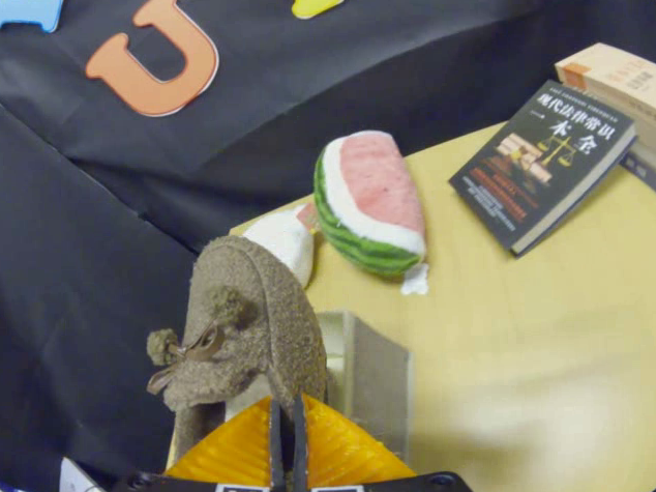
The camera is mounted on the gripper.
From the camera's perspective, is 'to the left of the plush watermelon slice at (368, 206)' a wrong description of where the dark book at (557, 147) is?

Yes.

Told to pick the object farther left in the photo, which should the robot choose: the dark book at (557, 147) or the plush watermelon slice at (368, 206)?

The plush watermelon slice.

